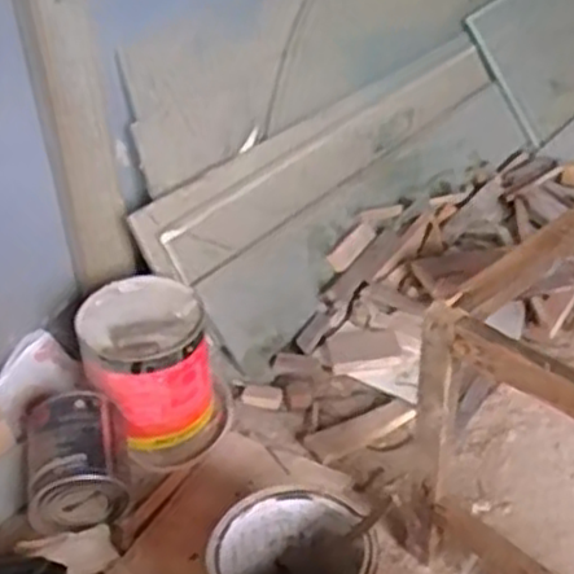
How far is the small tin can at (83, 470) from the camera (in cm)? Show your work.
Edge pixels: (75, 390), (75, 531)
Physical size ≈ 16.0 cm
Size in the image = 531 - 390 = 141 px
Focal length ≈ 860 px
Depth = focal length · physical size / size in the image = 860 · 16.0 / 141 = 97.6 cm
